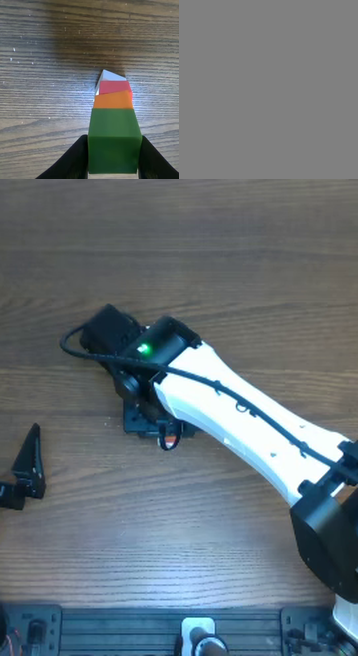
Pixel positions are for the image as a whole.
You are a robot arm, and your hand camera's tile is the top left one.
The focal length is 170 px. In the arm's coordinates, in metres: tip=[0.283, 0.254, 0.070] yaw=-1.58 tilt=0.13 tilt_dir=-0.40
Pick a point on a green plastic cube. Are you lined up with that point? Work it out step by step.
Green plastic cube: pixel (114, 138)
Where the gripper would land: (114, 143)
Offset right in the image ≈ -0.001 m
Offset up in the image ≈ 0.015 m
Image right, in the arm's axes = (cos(yaw), sin(yaw)) = (cos(-1.58), sin(-1.58)) = (-0.009, -1.000)
Image up, in the arm's axes = (-sin(yaw), cos(yaw)) = (1.000, -0.009)
Move = offset right × image right + offset up × image up = -0.001 × (-0.009, -1.000) + 0.015 × (1.000, -0.009) = (0.015, 0.001) m
Goal = tip + move = (0.283, 0.254) + (0.015, 0.001) = (0.298, 0.255) m
Distance to move = √(0.015² + 0.001²) = 0.015 m
Lined up (within 0.02 m)? 0.015 < 0.02, so yes
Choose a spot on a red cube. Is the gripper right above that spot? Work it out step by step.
Red cube: pixel (115, 87)
Where the gripper would land: (114, 143)
Offset right in the image ≈ 0.002 m
Offset up in the image ≈ 0.020 m
Image right, in the arm's axes = (cos(yaw), sin(yaw)) = (cos(-1.58), sin(-1.58)) = (-0.009, -1.000)
Image up, in the arm's axes = (-sin(yaw), cos(yaw)) = (1.000, -0.009)
Move = offset right × image right + offset up × image up = 0.002 × (-0.009, -1.000) + 0.020 × (1.000, -0.009) = (0.020, -0.002) m
Goal = tip + move = (0.283, 0.254) + (0.020, -0.002) = (0.303, 0.252) m
Distance to move = √(0.020² + (-0.002)²) = 0.02010 m
Lined up (within 0.02 m)? 0.02010 ≥ 0.02, so no
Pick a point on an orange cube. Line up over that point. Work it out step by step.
Orange cube: pixel (113, 101)
Where the gripper would land: (114, 143)
Offset right in the image ≈ 0.000 m
Offset up in the image ≈ 0.019 m
Image right, in the arm's axes = (cos(yaw), sin(yaw)) = (cos(-1.58), sin(-1.58)) = (-0.009, -1.000)
Image up, in the arm's axes = (-sin(yaw), cos(yaw)) = (1.000, -0.009)
Move = offset right × image right + offset up × image up = 0.000 × (-0.009, -1.000) + 0.019 × (1.000, -0.009) = (0.019, 0.000) m
Goal = tip + move = (0.283, 0.254) + (0.019, 0.000) = (0.302, 0.254) m
Distance to move = √(0.019² + 0.000²) = 0.019 m
Lined up to begin with (within 0.02 m)? 0.019 < 0.02, so yes
